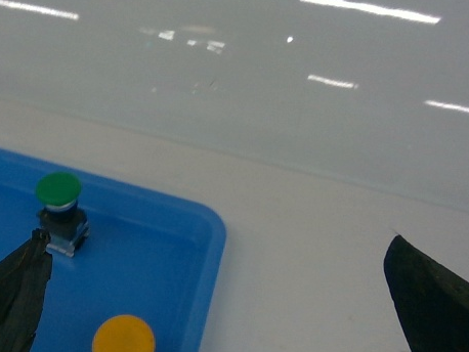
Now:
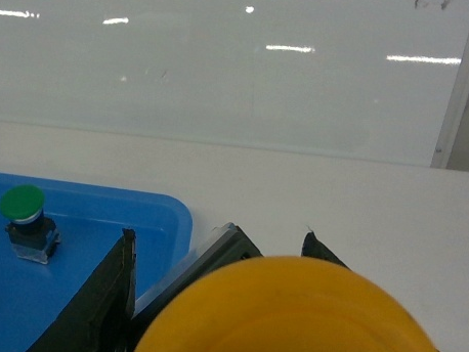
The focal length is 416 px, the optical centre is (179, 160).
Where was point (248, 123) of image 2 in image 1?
[290, 143]
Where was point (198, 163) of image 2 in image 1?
[235, 177]
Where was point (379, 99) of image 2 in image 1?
[432, 137]
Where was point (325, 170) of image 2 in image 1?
[366, 202]
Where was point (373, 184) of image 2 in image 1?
[416, 224]
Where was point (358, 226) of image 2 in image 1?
hidden
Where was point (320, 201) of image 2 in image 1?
[358, 233]
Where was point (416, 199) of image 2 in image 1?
[463, 246]
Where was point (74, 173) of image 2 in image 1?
[109, 170]
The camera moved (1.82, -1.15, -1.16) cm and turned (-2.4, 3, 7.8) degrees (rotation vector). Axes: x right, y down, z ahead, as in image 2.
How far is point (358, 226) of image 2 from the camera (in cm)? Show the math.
Same point in image 1: hidden, so can't triangulate
Depth by eye ≈ 44.8 cm
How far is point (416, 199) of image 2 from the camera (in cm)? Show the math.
Same point in image 1: (463, 246)
Lens distortion: small
With the camera's turn undone = (463, 246) rotated by (2.4, -3, -7.8) degrees = (438, 189)
Parallax in x = 438 − 416 = 22 px
Pixels from centre = 438 − 179 = 259 px
Depth = (focal length × move right − pixels from centre × move ahead) ÷ parallax = (416 × 1.82 − 259 × (-1.16)) ÷ 22 = (757.12 − (-300.44)) ÷ 22 = 1057.56 ÷ 22 = 48.1 cm
